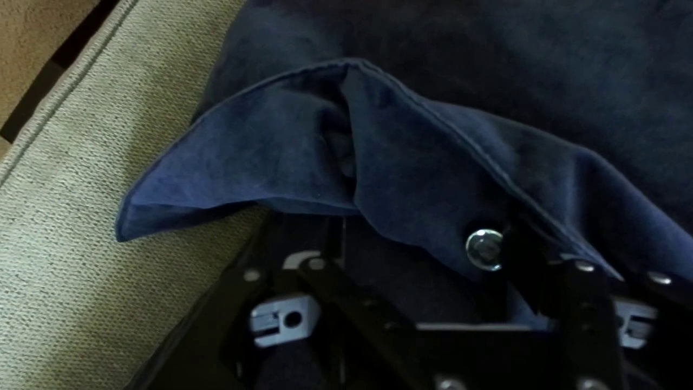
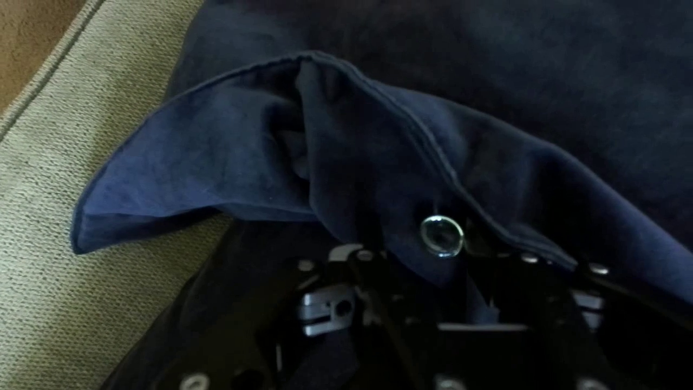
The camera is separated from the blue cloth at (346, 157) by 17 centimeters.
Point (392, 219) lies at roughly 16 centimeters from the camera.
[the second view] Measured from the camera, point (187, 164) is 18 centimeters away.
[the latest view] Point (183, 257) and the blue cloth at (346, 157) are 16 centimeters apart.
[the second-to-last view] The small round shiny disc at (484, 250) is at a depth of 18 centimeters.
